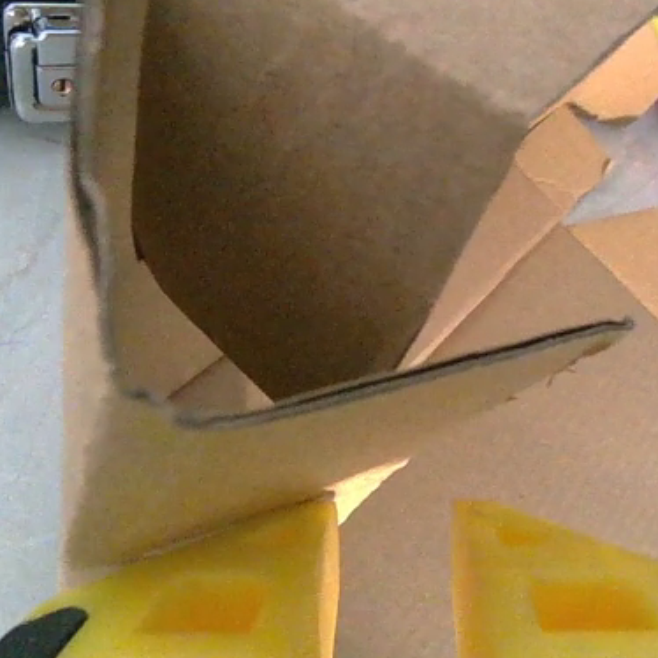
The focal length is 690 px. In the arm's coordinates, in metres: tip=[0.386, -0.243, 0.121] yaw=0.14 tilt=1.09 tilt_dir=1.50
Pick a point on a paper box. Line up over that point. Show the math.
Paper box: pixel (315, 153)
Going straight down, the gripper lands at: (250, 630)
Gap right in the image ≈ -0.026 m (measured in the arm's xy plane; from this camera angle, the point appears right of the landing spot)
Gap up in the image ≈ 0.019 m
Image right, in the arm's axes = (cos(yaw), sin(yaw)) = (cos(0.14), sin(0.14)) = (0.990, 0.140)
Image up, in the arm's axes = (-sin(yaw), cos(yaw)) = (-0.140, 0.990)
Move = gap right × image right + gap up × image up = -0.026 × (0.990, 0.140) + 0.019 × (-0.140, 0.990) = (-0.028, 0.015) m
Target = tip + move = (0.386, -0.243) + (-0.028, 0.015) = (0.358, -0.228) m
Distance to move = √((-0.028)² + 0.015²) = 0.032 m
Lined up before moving (within 0.02 m)? 0.032 ≥ 0.02, so no
